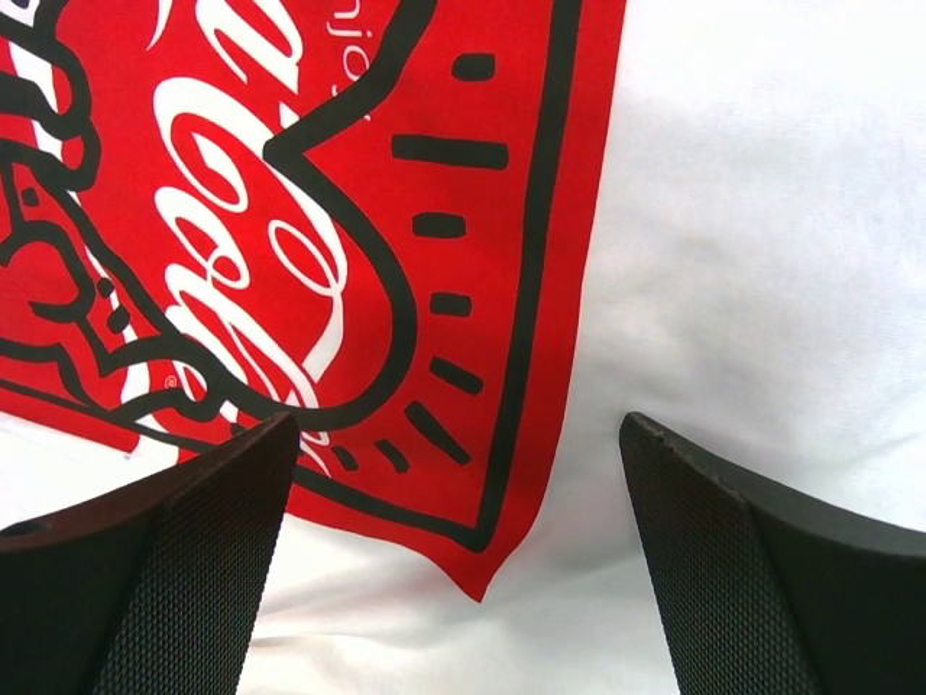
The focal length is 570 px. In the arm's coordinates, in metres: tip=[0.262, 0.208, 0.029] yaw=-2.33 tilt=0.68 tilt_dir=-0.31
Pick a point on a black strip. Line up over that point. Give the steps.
Black strip: pixel (420, 148)
Where the gripper would land: (479, 403)
Offset right in the image ~ -0.017 m
Offset up in the image ~ 0.070 m
Image right, in the arm's axes = (cos(yaw), sin(yaw)) = (cos(-2.33), sin(-2.33)) = (-0.688, -0.725)
Image up, in the arm's axes = (-sin(yaw), cos(yaw)) = (0.725, -0.688)
Move = offset right * image right + offset up * image up = -0.017 * (-0.688, -0.725) + 0.070 * (0.725, -0.688) = (0.062, -0.036) m
Target = tip + move = (0.262, 0.208) + (0.062, -0.036) = (0.324, 0.172) m
Length of the move = sqrt(0.062**2 + (-0.036)**2) = 0.072 m
Already lined up (within 0.02 m)? 0.072 >= 0.02, so no
